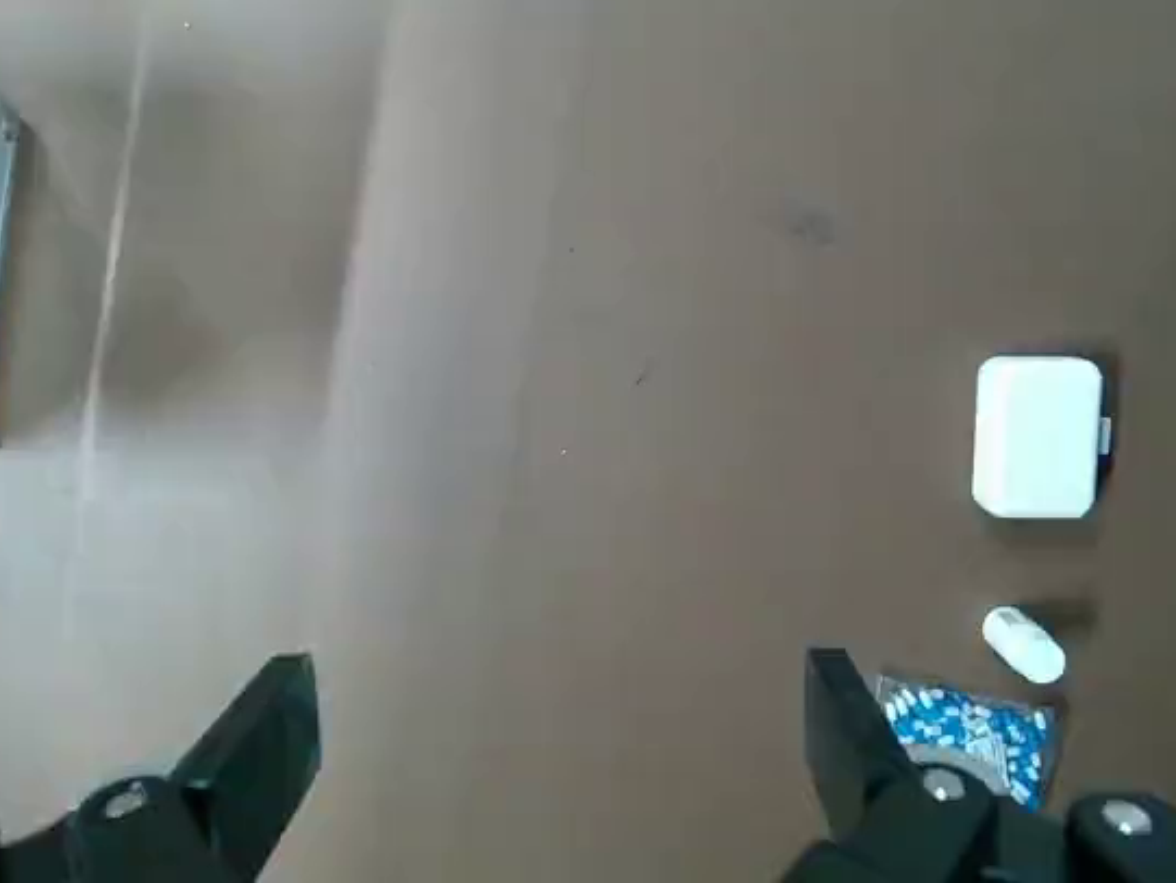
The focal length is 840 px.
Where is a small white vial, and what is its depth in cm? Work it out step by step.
Location: (1022, 644)
Opposite edges: (989, 611), (1058, 680)
Size in pixels = sqrt((1058 - 989)^2 + (680 - 611)^2) = 98 px
Actual size: about 6.2 cm
Depth = focal length * actual size / size in pixels = 840 * 6.2 / 98 = 53.1 cm
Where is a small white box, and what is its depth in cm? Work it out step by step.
Location: (1042, 436)
Opposite edges: (1044, 353), (1044, 520)
Size in pixels = 520 - 353 = 167 px
Actual size: about 11.2 cm
Depth = focal length * actual size / size in pixels = 840 * 11.2 / 167 = 56.3 cm
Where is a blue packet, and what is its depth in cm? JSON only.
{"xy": [968, 736], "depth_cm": 60.1}
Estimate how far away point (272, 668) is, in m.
0.14
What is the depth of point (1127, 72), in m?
0.56
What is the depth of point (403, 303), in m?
0.58
